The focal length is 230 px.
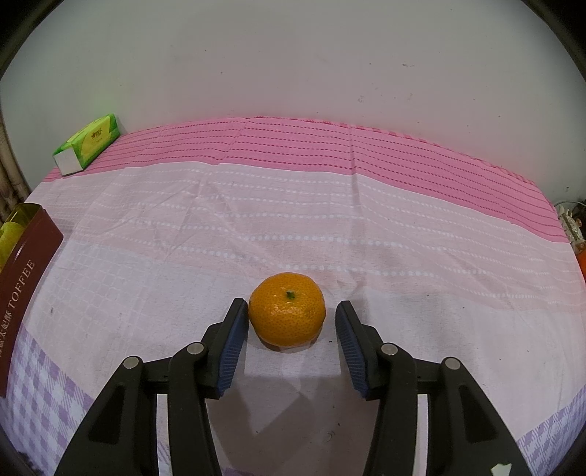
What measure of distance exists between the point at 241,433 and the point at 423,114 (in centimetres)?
40.8

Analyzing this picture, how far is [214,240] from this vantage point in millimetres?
156

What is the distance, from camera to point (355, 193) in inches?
7.46

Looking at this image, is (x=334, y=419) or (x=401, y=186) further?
(x=401, y=186)

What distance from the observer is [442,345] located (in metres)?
0.102

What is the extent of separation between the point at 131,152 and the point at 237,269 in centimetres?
30.3

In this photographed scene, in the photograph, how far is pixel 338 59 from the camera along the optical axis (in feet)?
0.740

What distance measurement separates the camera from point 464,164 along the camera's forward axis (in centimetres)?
25.0

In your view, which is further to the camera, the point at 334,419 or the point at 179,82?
the point at 179,82

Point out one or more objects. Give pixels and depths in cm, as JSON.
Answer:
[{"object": "tabletop", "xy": [330, 227], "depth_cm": 16.1}]

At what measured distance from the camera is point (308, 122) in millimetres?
291

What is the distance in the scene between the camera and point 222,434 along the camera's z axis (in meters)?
0.079

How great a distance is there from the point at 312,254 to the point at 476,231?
0.575ft

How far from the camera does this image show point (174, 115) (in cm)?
31.1

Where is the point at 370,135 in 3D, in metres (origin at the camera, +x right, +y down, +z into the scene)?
(0.111, -0.157, 0.274)

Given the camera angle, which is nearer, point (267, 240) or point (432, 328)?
point (432, 328)

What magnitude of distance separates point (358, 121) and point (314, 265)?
265mm

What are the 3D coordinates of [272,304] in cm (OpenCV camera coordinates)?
(-0.8, 2.5, 9.9)
